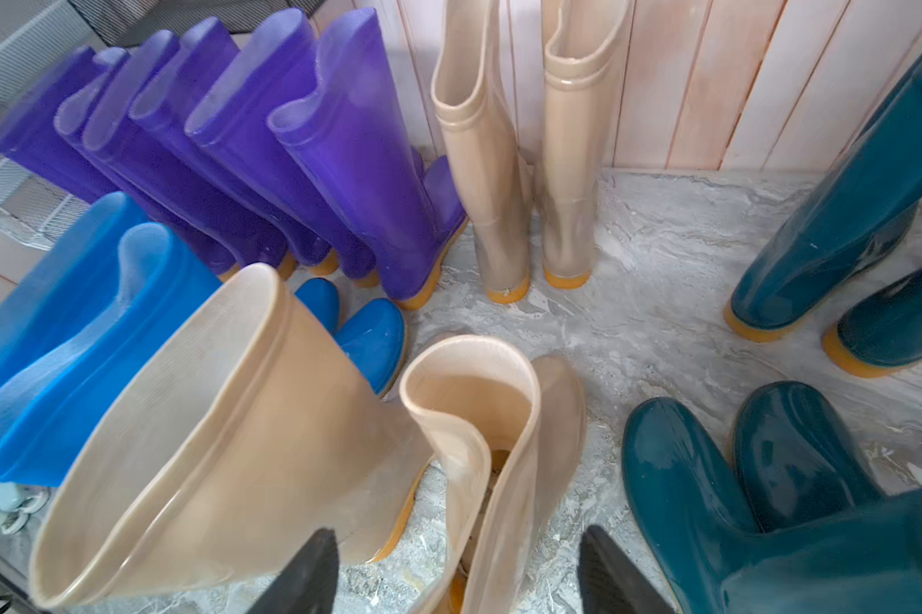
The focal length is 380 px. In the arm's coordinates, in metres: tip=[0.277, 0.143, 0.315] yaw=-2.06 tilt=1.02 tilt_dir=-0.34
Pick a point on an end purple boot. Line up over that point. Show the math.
End purple boot: at (340, 130)
Spot straight below the gripper: (541, 572)
Offset right in the image: about -0.112 m
Offset up in the image: about 0.277 m
Image right, in the arm's axes = (cos(yaw), sin(yaw)) = (cos(-2.06), sin(-2.06)) = (-0.470, -0.883)
Image up, in the arm's axes = (-sin(yaw), cos(yaw)) = (0.883, -0.470)
Move = offset right * image right + offset up * image up = -0.112 * (-0.470, -0.883) + 0.277 * (0.883, -0.470) = (0.297, -0.031) m
New position = tip + move = (0.277, 0.143) + (0.297, -0.031) = (0.574, 0.112) m
Length of the move = sqrt(0.297^2 + (-0.031)^2) = 0.299 m
Already lined up (within 0.02 m)? 0.299 >= 0.02, so no
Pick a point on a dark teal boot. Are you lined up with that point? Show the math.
Dark teal boot: at (886, 175)
Spot straight below the gripper: (541, 572)
Offset right in the image: about 0.225 m
Offset up in the image: about 0.180 m
Image right, in the arm's axes = (cos(yaw), sin(yaw)) = (cos(-2.06), sin(-2.06)) = (-0.470, -0.883)
Image up, in the arm's axes = (-sin(yaw), cos(yaw)) = (0.883, -0.470)
Move = offset right * image right + offset up * image up = 0.225 * (-0.470, -0.883) + 0.180 * (0.883, -0.470) = (0.053, -0.283) m
New position = tip + move = (0.277, 0.143) + (0.053, -0.283) = (0.330, -0.140) m
Length of the move = sqrt(0.053^2 + (-0.283)^2) = 0.288 m
Lined up (within 0.02 m)? 0.288 >= 0.02, so no
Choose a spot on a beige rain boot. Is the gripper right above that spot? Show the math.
Beige rain boot: at (586, 23)
Spot straight below the gripper: (541, 572)
Offset right in the image: about 0.078 m
Offset up in the image: about 0.302 m
Image right, in the arm's axes = (cos(yaw), sin(yaw)) = (cos(-2.06), sin(-2.06)) = (-0.470, -0.883)
Image up, in the arm's axes = (-sin(yaw), cos(yaw)) = (0.883, -0.470)
Move = offset right * image right + offset up * image up = 0.078 * (-0.470, -0.883) + 0.302 * (0.883, -0.470) = (0.230, -0.211) m
New position = tip + move = (0.277, 0.143) + (0.230, -0.211) = (0.507, -0.068) m
Length of the move = sqrt(0.230^2 + (-0.211)^2) = 0.312 m
Lined up (within 0.02 m)? 0.312 >= 0.02, so no
